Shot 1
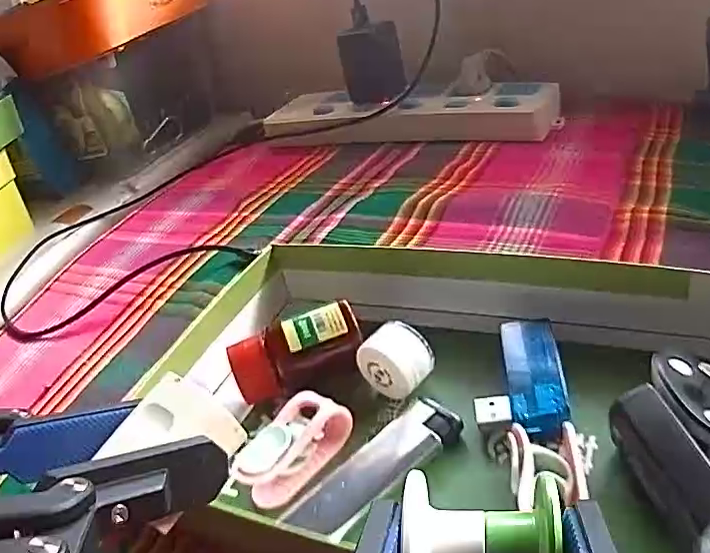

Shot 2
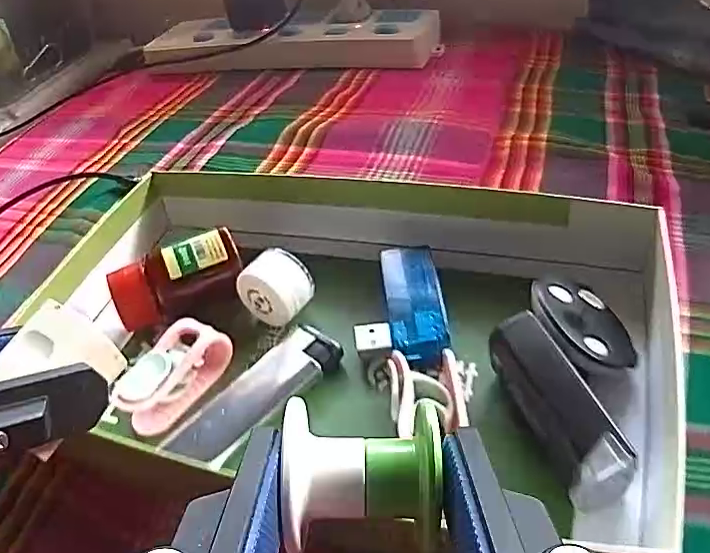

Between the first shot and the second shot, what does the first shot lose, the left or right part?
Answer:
right
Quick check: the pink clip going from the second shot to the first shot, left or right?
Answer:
right
